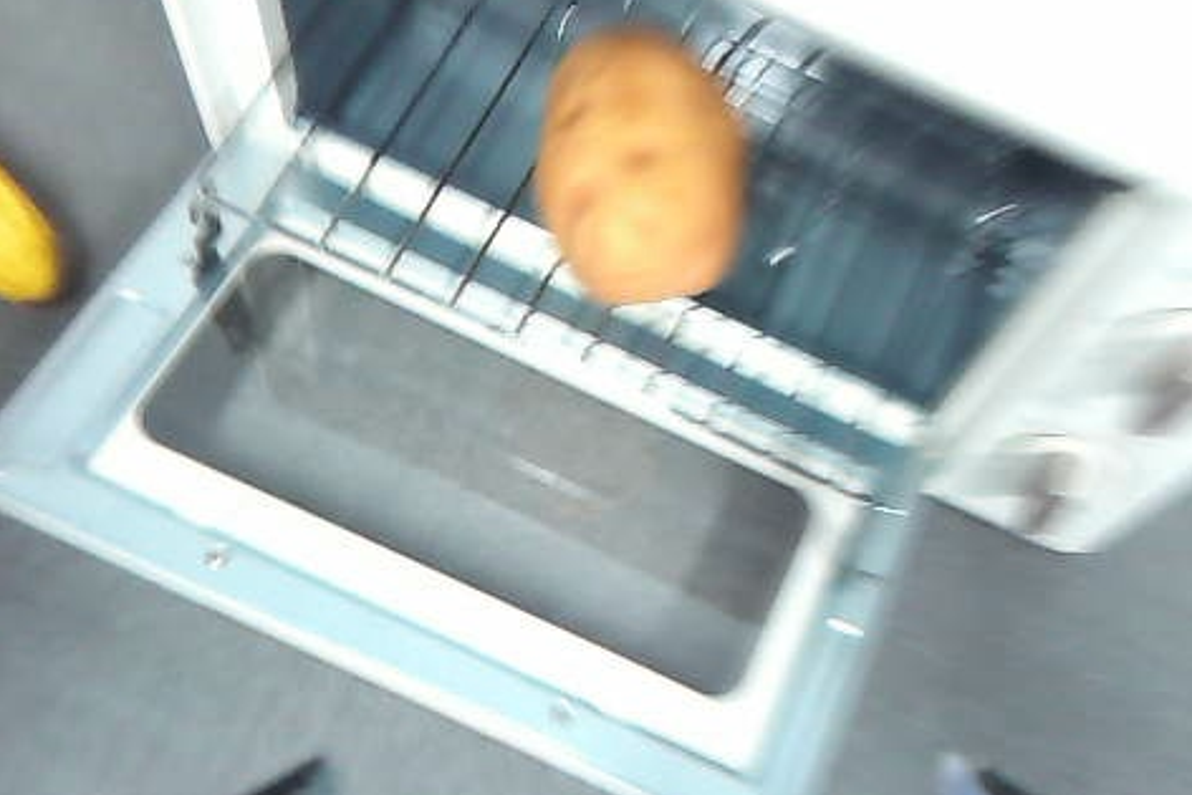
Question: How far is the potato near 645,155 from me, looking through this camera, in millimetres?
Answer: The depth is 323 mm.

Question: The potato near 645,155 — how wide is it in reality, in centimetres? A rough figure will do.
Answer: It's about 6 cm across.

